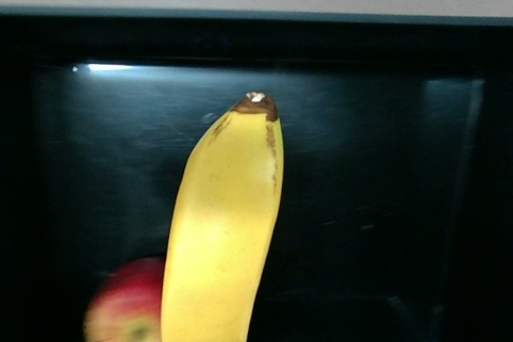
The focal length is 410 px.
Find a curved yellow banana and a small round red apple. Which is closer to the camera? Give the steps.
Curved yellow banana: pixel (218, 273), depth: about 13.5 cm
Small round red apple: pixel (122, 328), depth: about 25.4 cm
Compare the depths: 13.5 < 25.4
Answer: curved yellow banana
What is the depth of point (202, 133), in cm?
29.0
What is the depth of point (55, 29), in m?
0.21
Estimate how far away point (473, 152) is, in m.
0.29
